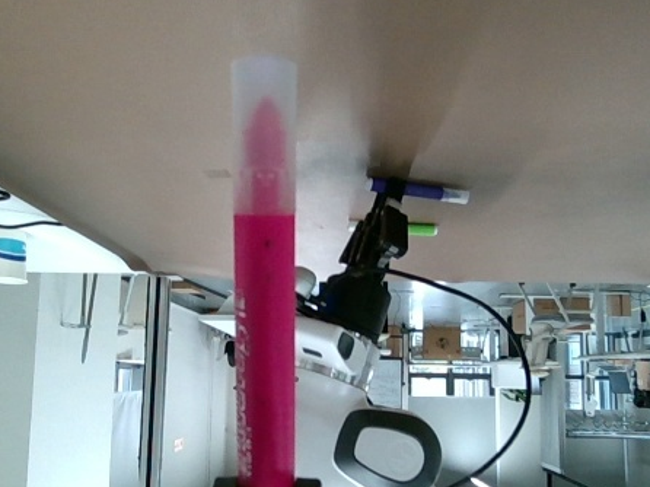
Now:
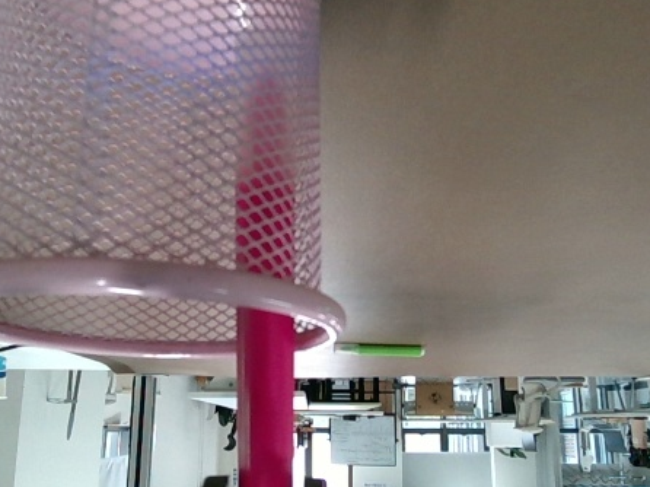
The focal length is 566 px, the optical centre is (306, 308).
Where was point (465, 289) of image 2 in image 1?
[483, 121]
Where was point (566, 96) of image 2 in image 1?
out of view
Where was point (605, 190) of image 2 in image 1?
out of view
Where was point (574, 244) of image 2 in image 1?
[596, 38]
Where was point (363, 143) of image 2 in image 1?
out of view
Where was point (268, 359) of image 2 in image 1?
moved
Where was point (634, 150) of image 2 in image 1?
out of view
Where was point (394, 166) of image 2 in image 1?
out of view
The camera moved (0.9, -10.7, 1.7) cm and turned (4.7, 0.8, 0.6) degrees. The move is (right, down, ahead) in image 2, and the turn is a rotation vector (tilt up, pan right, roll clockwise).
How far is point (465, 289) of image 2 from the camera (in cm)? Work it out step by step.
In image 1: (483, 121)
Lens distortion: small
With the camera's turn undone = (483, 121) rotated by (-4.7, -0.8, -0.6) degrees = (469, 170)
Parallax in y = 170 - 289 = -119 px
Pixels from centre = 170 - 308 = -138 px
Depth = (focal length * move down - pixels from centre * move ahead) / parallax = (566 * (-10.7) - (-138) * 1.7) / (-119) = (-6056.2 - (-234.6)) / (-119) = -5821.6 / (-119) = 48.9 cm
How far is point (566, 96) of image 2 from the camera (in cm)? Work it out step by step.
In image 1: out of view, so can't triangulate
Estimated depth: about 20.7 cm
